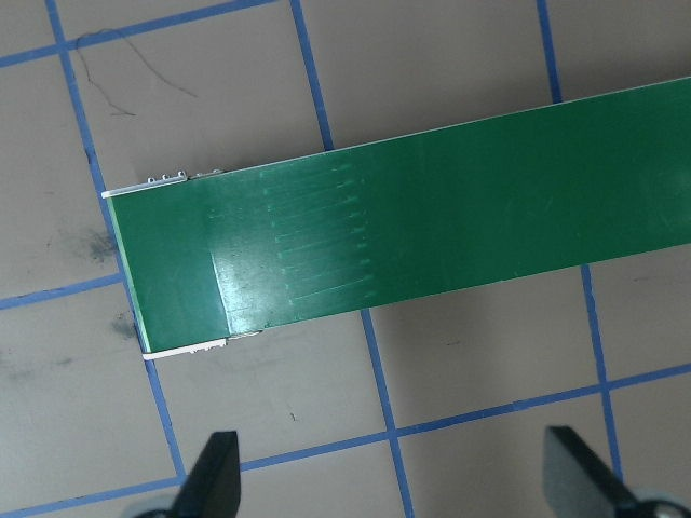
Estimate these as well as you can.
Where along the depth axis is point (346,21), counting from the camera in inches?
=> 19.8 in.
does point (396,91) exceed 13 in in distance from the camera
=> Yes.
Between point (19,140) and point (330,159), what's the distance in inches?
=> 13.1 in.
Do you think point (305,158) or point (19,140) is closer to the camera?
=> Point (305,158).
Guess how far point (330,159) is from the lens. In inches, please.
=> 17.5 in.
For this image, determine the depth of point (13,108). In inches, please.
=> 20.1 in.
